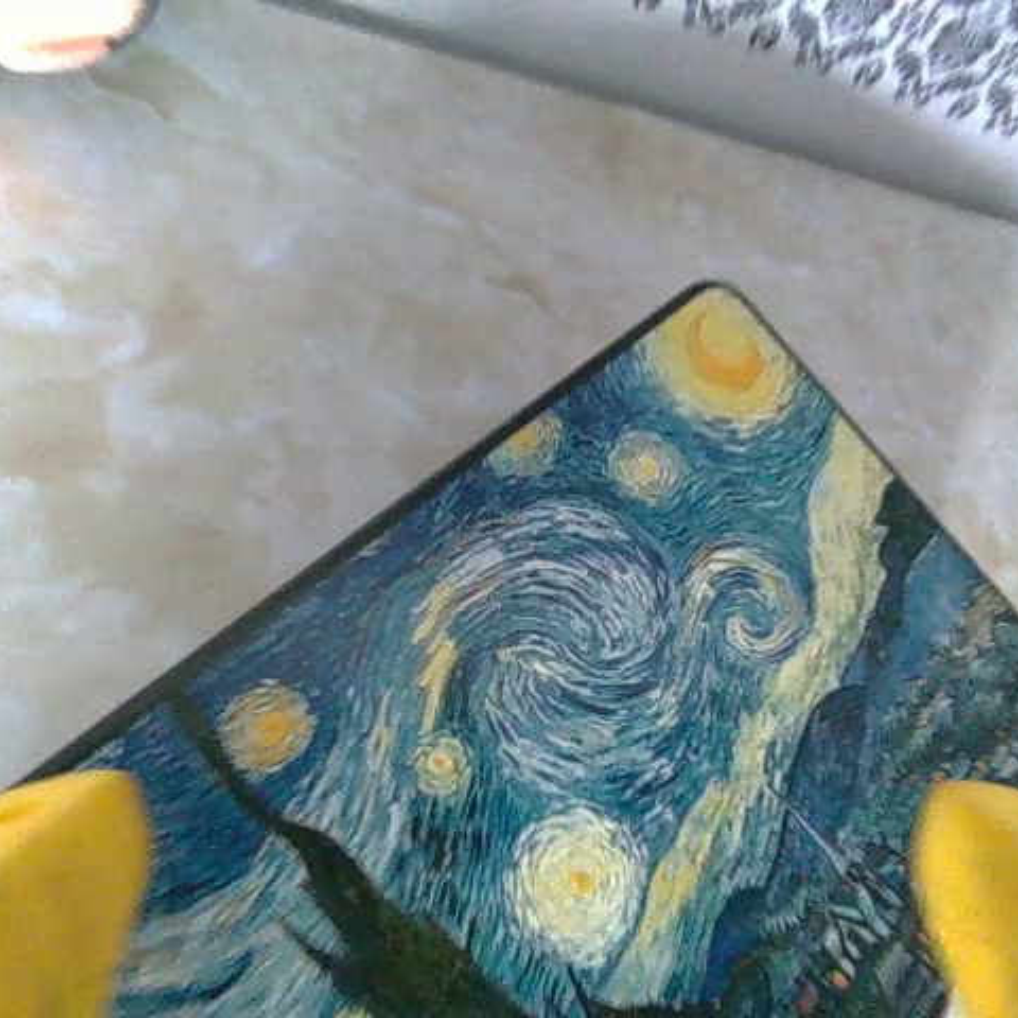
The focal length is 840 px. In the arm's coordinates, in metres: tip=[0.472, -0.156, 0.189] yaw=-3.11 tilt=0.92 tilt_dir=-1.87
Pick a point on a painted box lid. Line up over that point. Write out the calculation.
Painted box lid: pixel (643, 679)
Spot straight below the gripper: (362, 837)
Error right in the image ≈ 0.063 m
Error up in the image ≈ 0.037 m
Image right, in the arm's axes = (cos(yaw), sin(yaw)) = (cos(-3.11), sin(-3.11)) = (-1.000, -0.032)
Image up, in the arm's axes = (-sin(yaw), cos(yaw)) = (0.032, -1.000)
Move = error right · image right + error up · image up = 0.063 · (-1.000, -0.032) + 0.037 · (0.032, -1.000) = (-0.062, -0.039) m
Target = tip + move = (0.472, -0.156) + (-0.062, -0.039) = (0.410, -0.195) m
Length of the move = √((-0.062)² + (-0.039)²) = 0.073 m
Lined up before moving (within 0.02 m)? 0.073 ≥ 0.02, so no
